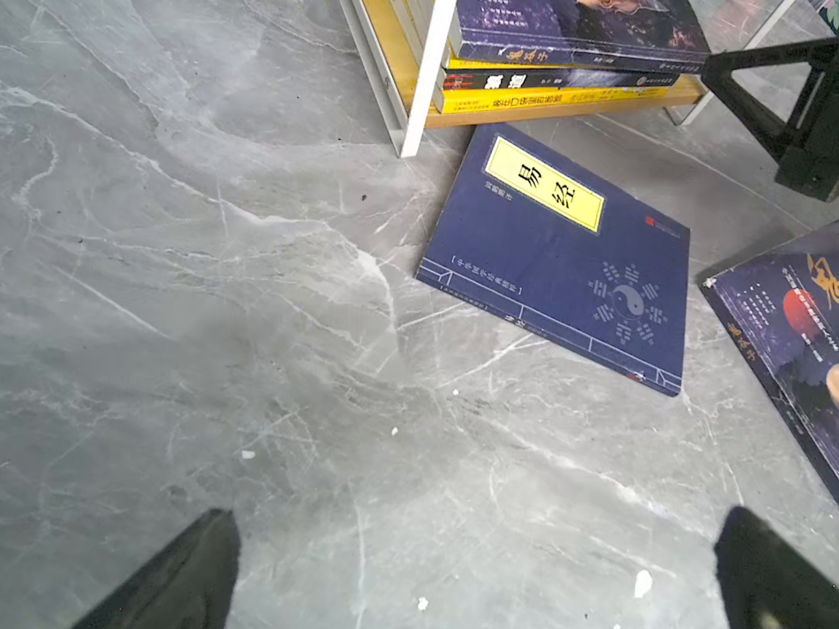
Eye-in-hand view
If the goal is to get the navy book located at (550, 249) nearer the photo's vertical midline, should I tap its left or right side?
right

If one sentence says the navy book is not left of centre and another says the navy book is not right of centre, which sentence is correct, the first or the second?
the first

